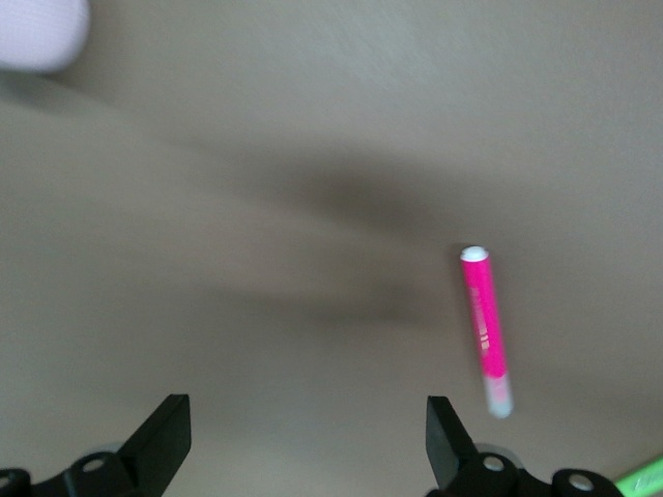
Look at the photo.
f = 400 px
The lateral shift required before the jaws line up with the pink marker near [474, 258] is 10.1cm right.
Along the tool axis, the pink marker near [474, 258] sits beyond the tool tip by 9.9cm.
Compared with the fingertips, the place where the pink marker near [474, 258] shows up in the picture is higher.
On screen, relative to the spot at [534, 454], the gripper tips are higher.
